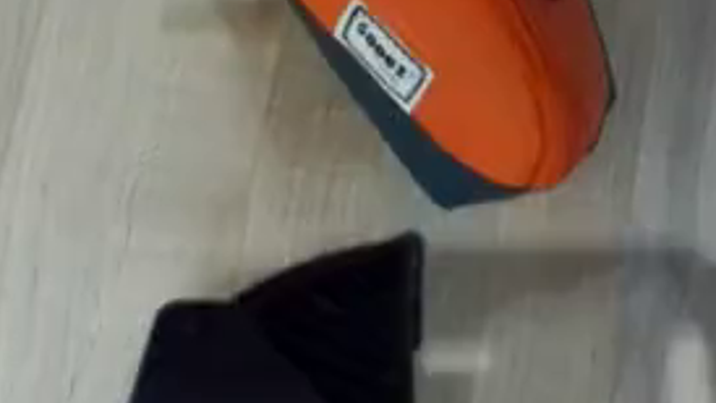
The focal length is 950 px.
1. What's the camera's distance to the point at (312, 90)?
Roughly 35.3 cm from the viewpoint.
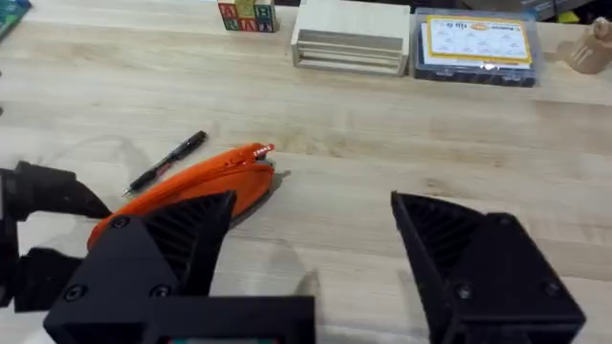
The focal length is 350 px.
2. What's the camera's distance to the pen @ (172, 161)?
Roughly 51.3 cm from the viewpoint.
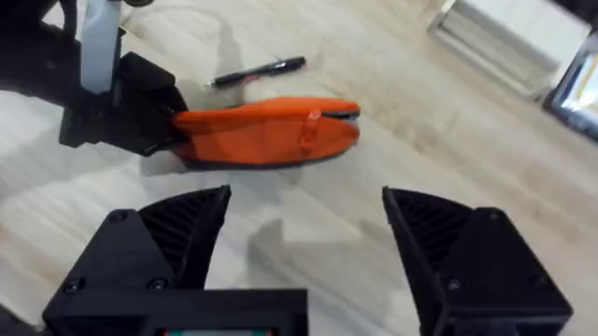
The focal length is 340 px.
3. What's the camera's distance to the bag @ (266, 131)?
Roughly 37.6 cm from the viewpoint.
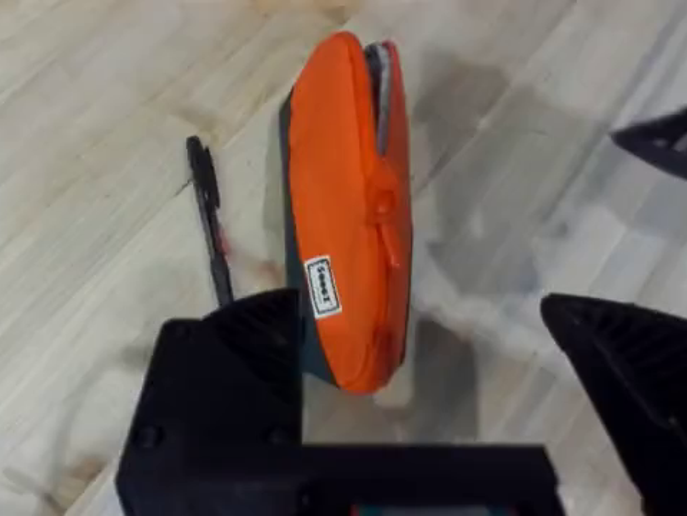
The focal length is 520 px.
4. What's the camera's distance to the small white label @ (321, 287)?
Roughly 32.2 cm from the viewpoint.
